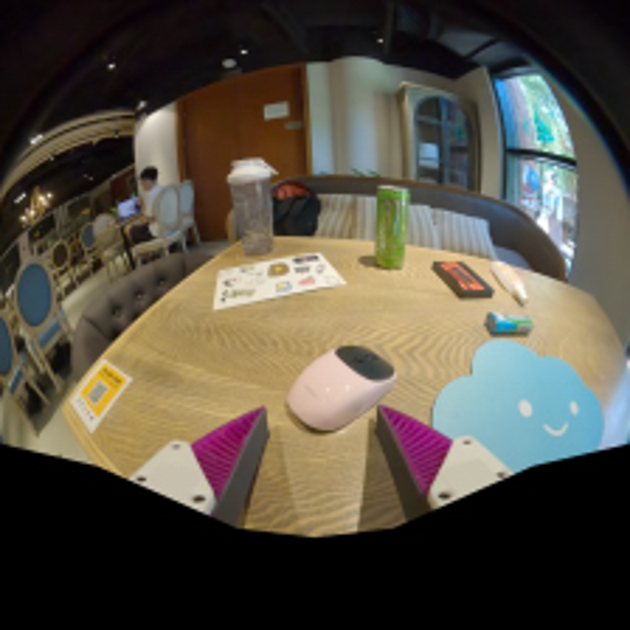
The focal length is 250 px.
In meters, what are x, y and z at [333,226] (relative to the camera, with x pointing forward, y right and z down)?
(1.283, 0.097, -0.480)

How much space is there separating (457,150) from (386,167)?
0.89 metres

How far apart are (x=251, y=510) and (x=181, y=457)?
0.323 feet

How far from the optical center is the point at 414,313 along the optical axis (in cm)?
32.8

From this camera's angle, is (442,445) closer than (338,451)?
Yes

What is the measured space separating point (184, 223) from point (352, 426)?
323.5 centimetres

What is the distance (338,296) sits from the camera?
37.4 centimetres

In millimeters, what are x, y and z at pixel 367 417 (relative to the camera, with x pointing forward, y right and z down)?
(204, 46, 92)

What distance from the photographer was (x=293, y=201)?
1405 mm

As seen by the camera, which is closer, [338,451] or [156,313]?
[338,451]

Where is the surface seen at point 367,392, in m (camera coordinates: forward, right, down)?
(0.202, 0.044, 0.067)

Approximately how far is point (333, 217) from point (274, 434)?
4.306 feet

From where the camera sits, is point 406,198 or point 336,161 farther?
point 336,161

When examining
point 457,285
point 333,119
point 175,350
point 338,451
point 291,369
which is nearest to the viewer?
point 338,451

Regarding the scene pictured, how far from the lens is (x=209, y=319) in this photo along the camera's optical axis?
34.6cm

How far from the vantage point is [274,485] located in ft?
0.51

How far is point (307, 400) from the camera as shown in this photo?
197 millimetres

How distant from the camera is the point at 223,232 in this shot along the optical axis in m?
3.30

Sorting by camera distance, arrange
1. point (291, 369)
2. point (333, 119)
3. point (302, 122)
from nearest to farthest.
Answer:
point (291, 369)
point (333, 119)
point (302, 122)

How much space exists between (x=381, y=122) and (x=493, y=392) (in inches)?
118.20

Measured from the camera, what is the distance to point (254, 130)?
244.1 cm

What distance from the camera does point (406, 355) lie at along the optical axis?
10.38 inches

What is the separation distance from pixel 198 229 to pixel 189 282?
346.4cm
